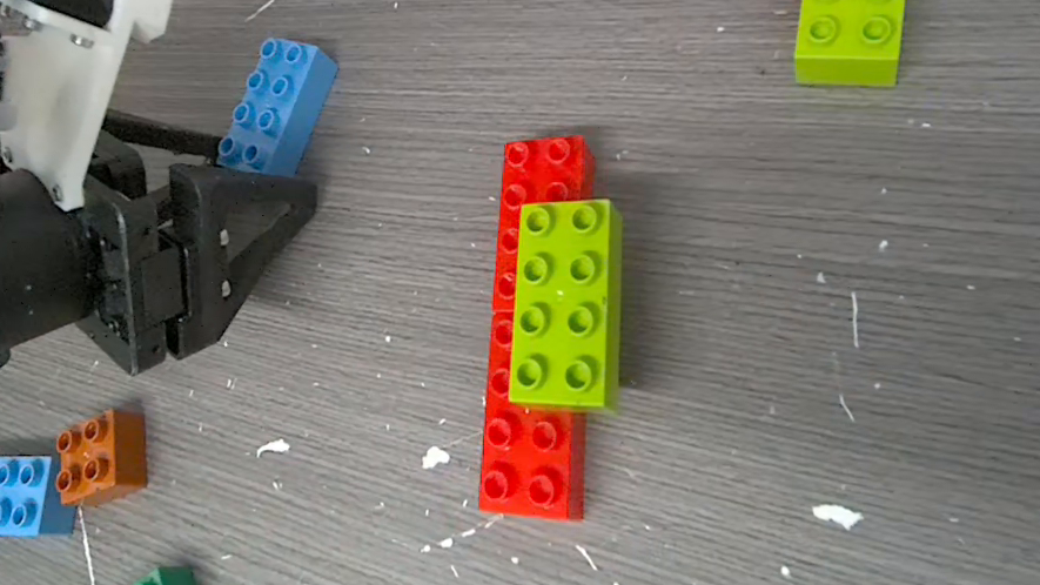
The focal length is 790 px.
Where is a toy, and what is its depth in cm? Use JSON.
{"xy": [100, 452], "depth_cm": 35.1}
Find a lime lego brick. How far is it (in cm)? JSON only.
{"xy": [852, 2], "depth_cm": 27.0}
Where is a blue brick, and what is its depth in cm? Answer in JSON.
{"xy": [273, 120], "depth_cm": 36.8}
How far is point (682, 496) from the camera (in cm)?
26.1
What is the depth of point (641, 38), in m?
0.322
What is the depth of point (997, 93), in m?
0.258
